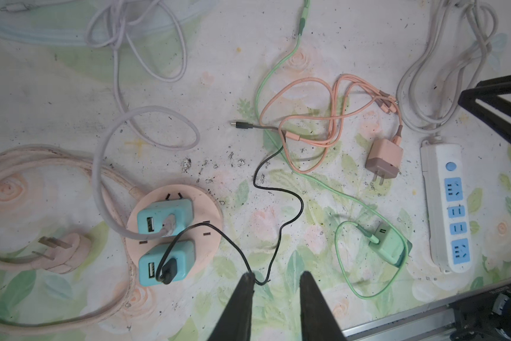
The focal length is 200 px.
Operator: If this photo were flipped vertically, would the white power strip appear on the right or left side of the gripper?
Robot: Right
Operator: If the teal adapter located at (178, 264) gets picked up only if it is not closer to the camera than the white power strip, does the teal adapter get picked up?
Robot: No
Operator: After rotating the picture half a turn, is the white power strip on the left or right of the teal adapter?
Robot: Left
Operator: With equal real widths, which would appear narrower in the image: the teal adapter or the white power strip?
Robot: The white power strip
